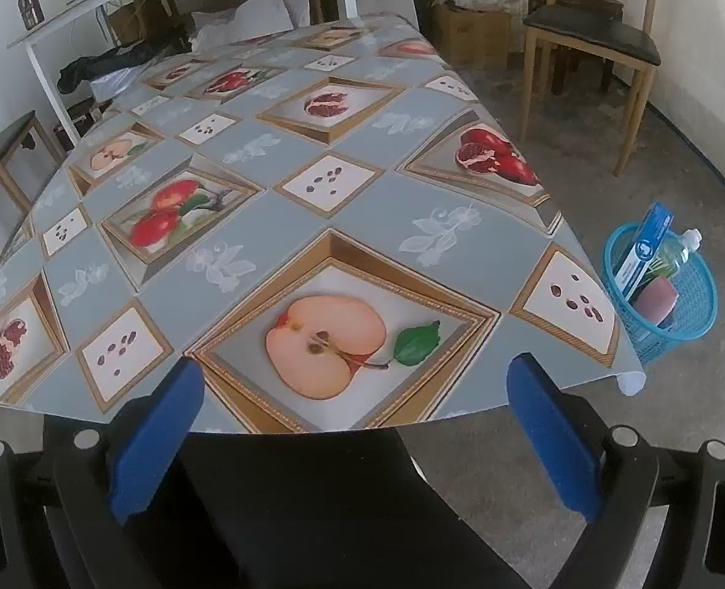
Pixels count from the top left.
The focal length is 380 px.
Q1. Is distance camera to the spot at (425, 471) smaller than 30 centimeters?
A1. no

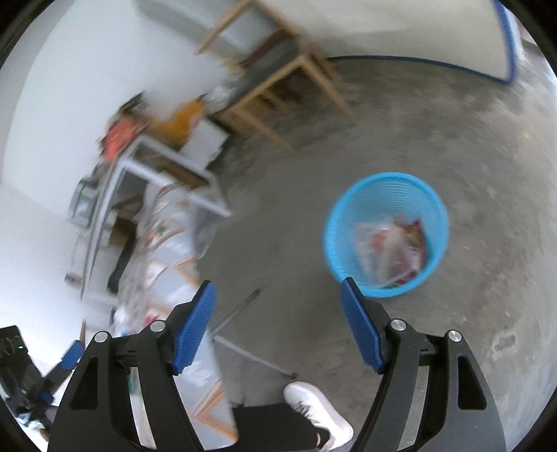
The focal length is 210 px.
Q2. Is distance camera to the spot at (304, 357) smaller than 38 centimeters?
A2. no

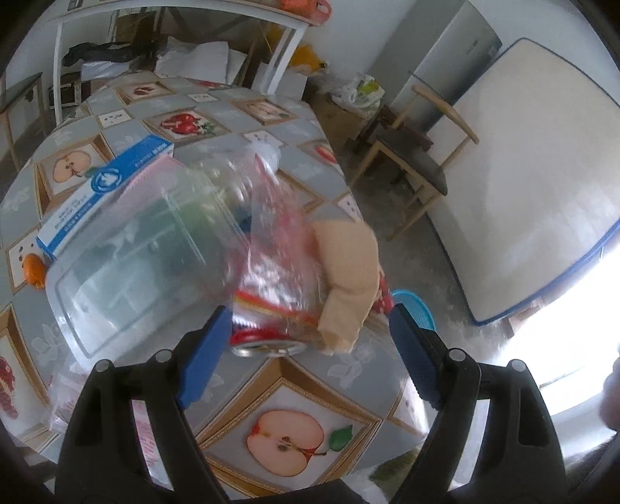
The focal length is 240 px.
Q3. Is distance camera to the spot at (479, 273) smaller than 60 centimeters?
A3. no

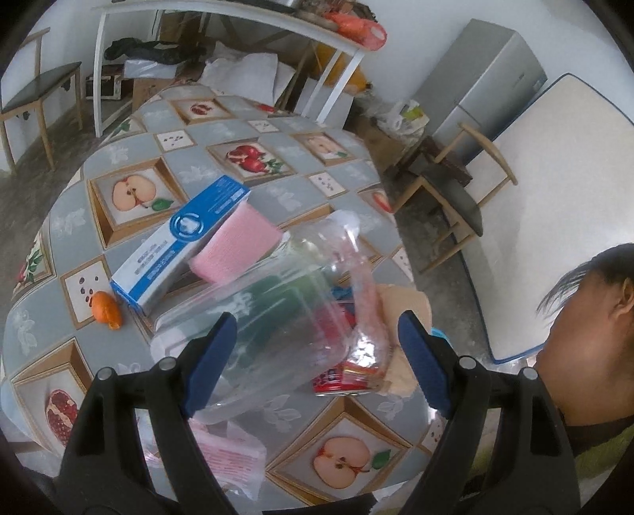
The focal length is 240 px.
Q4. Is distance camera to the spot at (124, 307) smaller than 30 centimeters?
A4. yes

